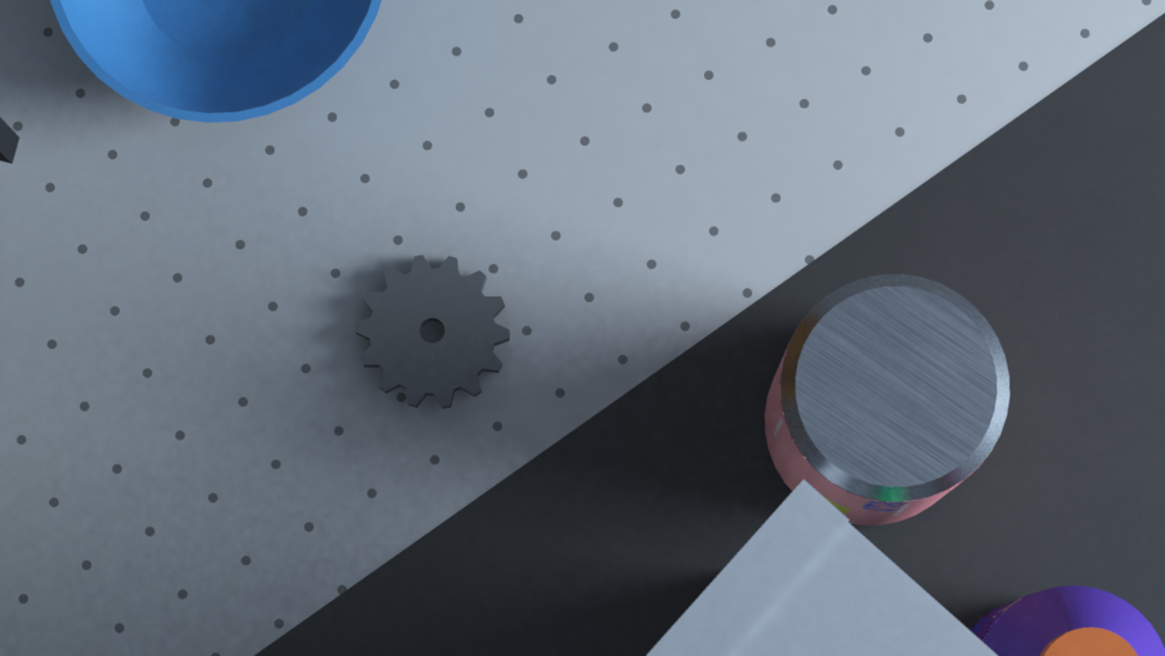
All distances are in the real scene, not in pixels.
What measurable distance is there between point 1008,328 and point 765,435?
0.085 metres

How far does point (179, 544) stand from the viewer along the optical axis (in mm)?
1222

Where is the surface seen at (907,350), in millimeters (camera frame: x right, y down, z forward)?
(93, 6, 1104)

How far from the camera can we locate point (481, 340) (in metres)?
1.220

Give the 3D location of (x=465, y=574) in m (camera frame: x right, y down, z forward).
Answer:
(-0.037, 0.078, 1.220)

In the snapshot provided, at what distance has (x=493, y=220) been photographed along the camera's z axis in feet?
4.044

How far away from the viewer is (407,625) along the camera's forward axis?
121.8cm

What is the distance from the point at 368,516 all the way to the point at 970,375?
0.723 feet

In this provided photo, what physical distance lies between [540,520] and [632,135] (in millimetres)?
127

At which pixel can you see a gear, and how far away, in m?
(421, 307), 1.221 m

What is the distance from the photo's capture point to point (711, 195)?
1.233m

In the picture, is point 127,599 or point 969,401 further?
point 127,599

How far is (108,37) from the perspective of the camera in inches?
48.14

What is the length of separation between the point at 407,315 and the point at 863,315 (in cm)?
17.9

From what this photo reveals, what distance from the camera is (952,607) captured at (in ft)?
3.995

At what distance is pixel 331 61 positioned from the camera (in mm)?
1211

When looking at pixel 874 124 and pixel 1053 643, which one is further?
pixel 874 124
